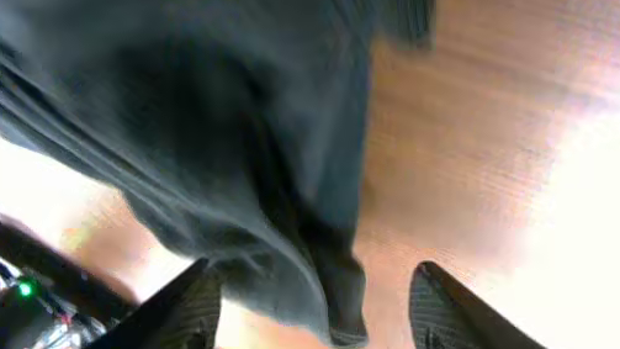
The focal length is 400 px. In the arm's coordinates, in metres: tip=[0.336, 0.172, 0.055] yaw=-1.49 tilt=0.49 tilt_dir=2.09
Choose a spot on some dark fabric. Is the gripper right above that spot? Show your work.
Dark fabric: pixel (158, 35)
Where the gripper would land: (398, 128)
Gap right in the image ≈ -0.093 m
Gap up in the image ≈ 0.025 m
Image right, in the arm's axes = (cos(yaw), sin(yaw)) = (cos(-1.49), sin(-1.49)) = (0.081, -0.997)
Image up, in the arm's axes = (-sin(yaw), cos(yaw)) = (0.997, 0.081)
Move = gap right · image right + gap up · image up = -0.093 · (0.081, -0.997) + 0.025 · (0.997, 0.081) = (0.017, 0.095) m
Target = tip + move = (0.336, 0.172) + (0.017, 0.095) = (0.353, 0.267) m
Distance to move = √(0.017² + 0.095²) = 0.097 m
Lined up (within 0.02 m)? 0.097 ≥ 0.02, so no
